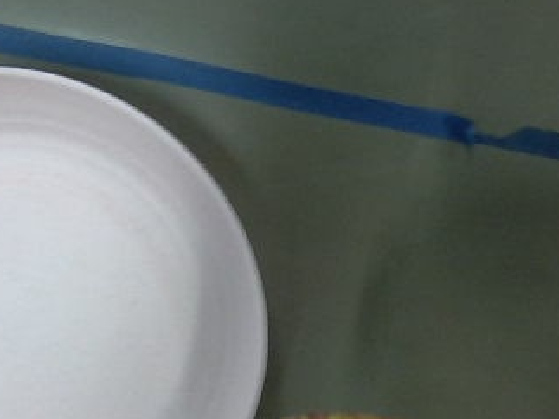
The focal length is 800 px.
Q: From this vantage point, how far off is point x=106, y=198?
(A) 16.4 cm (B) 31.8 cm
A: B
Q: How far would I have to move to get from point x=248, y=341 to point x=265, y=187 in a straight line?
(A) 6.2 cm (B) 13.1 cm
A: A
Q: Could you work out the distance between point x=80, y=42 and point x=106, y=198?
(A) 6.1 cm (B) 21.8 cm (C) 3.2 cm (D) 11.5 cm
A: A
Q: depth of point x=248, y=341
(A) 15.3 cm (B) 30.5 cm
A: B
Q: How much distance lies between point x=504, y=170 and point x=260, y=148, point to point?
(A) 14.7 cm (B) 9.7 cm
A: B
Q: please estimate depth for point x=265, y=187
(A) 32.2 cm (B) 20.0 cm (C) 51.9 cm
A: A
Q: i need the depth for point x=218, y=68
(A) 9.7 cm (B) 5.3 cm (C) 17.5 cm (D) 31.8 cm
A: D
